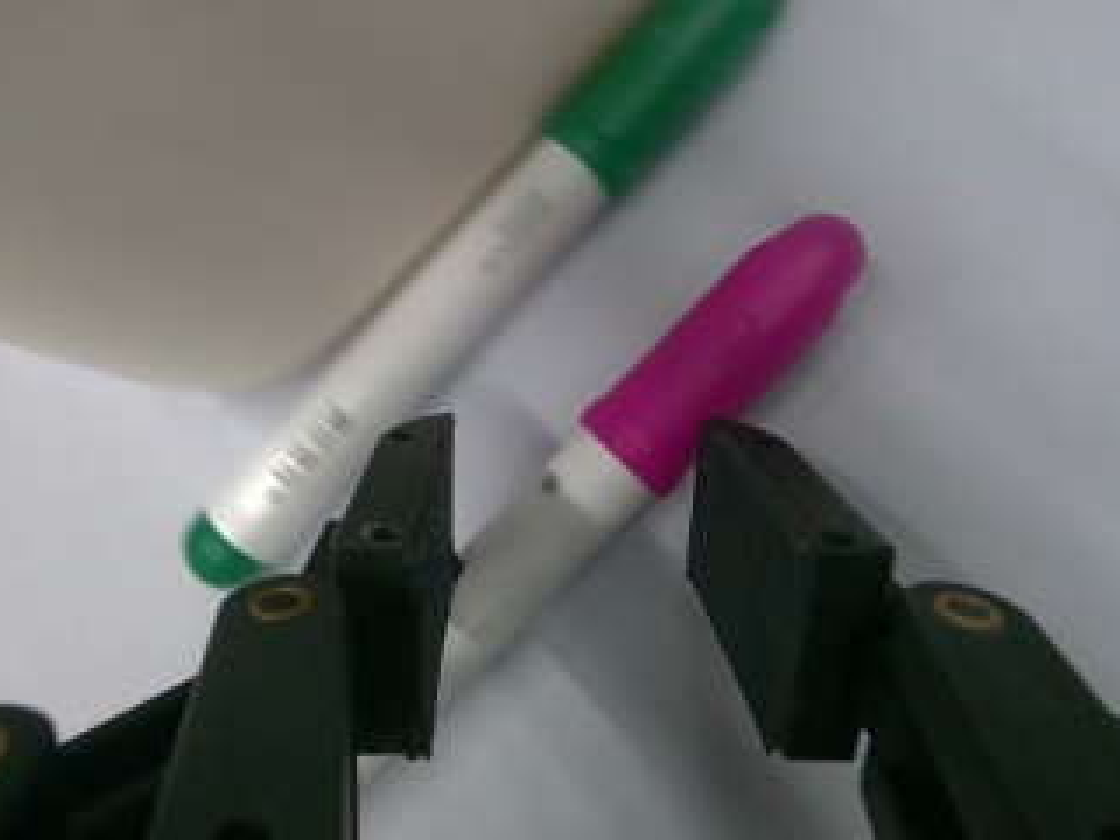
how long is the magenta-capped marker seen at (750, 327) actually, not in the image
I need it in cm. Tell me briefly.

4.8 cm or so.

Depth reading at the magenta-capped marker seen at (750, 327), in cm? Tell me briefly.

I'd estimate 10.8 cm.

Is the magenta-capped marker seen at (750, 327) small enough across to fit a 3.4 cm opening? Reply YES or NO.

YES.

